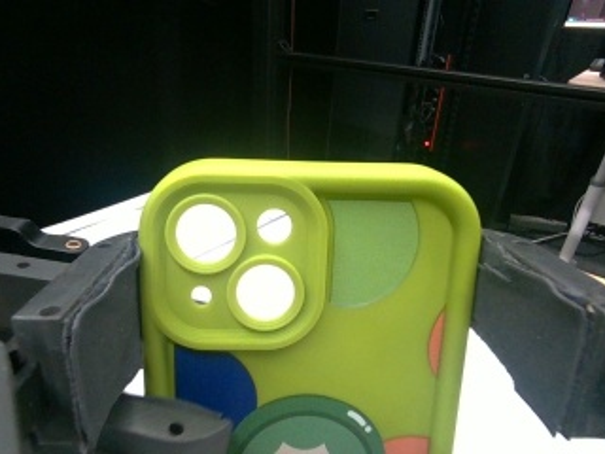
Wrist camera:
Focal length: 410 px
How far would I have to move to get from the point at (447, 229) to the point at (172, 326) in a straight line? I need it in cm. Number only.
6.3
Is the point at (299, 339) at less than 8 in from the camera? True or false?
true
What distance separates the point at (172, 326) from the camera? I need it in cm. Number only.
8.8
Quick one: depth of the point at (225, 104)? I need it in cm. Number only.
116.9
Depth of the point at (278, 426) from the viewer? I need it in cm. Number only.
9.3
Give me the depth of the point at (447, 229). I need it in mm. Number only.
89
